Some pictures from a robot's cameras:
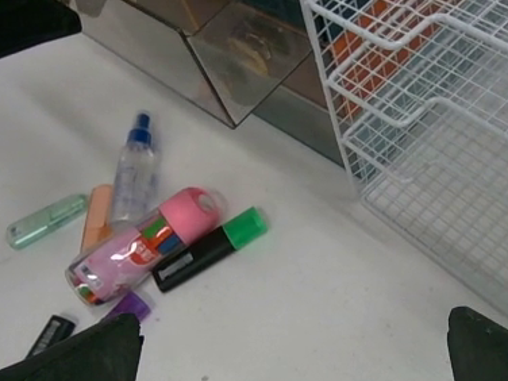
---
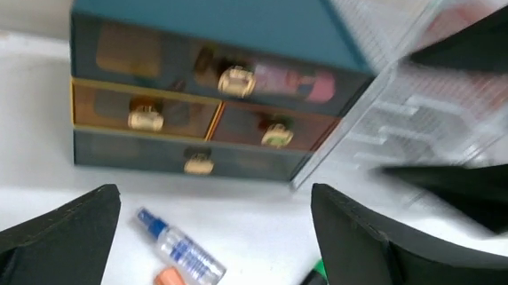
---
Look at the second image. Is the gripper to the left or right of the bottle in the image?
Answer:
Right
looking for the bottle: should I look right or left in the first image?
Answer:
Left
